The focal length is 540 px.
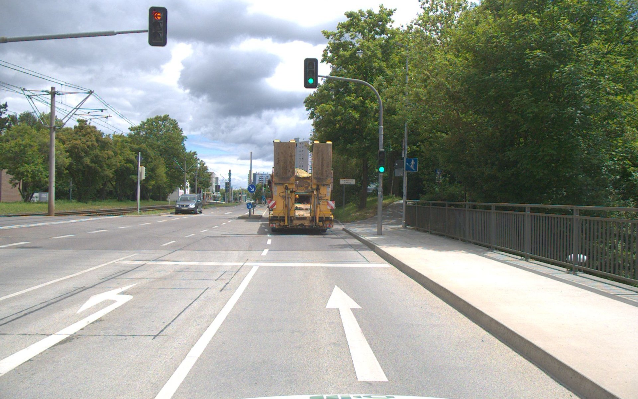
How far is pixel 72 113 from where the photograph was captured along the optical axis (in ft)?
106

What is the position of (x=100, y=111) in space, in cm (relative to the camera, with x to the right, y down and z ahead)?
(-1351, -488, 3242)

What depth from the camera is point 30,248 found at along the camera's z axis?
1498 cm

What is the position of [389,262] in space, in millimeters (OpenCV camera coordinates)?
(1586, 1519, 12946)

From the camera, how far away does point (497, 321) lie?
623 cm

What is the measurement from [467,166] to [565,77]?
6.01 m

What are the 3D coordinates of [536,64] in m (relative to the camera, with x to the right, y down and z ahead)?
(5.96, -3.53, 15.06)

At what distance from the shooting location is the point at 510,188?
18.1 meters

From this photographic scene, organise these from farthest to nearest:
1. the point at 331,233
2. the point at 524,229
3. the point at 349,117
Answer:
the point at 349,117 → the point at 331,233 → the point at 524,229

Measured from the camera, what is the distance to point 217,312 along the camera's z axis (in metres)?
7.34

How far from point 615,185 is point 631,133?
214 centimetres

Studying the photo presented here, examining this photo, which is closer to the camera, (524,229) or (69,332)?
(69,332)

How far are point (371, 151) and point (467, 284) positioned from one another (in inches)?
999

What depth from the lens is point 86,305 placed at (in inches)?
298

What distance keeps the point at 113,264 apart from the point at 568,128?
12493mm

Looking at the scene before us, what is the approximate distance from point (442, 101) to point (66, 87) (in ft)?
67.2

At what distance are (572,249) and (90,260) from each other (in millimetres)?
10451

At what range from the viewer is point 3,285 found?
30.0 feet

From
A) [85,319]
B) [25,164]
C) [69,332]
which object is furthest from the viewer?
[25,164]

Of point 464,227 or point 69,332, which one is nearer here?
point 69,332

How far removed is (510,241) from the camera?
13.1 m

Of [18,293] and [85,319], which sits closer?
[85,319]

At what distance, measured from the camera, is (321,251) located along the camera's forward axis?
15.1 m
